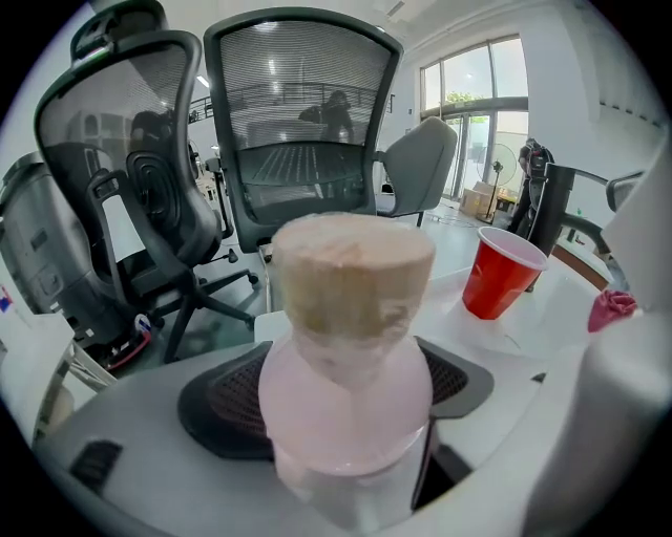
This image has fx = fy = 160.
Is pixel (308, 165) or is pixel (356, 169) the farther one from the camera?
pixel (356, 169)

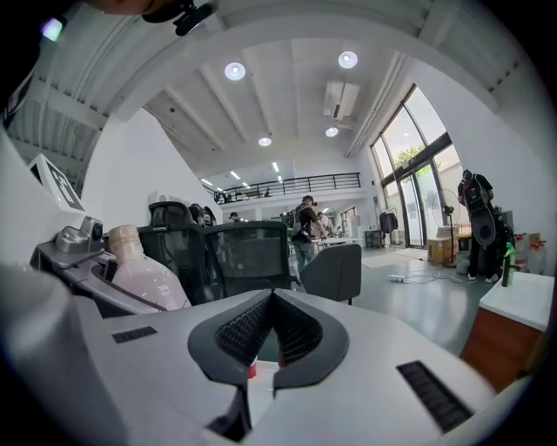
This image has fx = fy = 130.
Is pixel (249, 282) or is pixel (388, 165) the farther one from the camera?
pixel (388, 165)

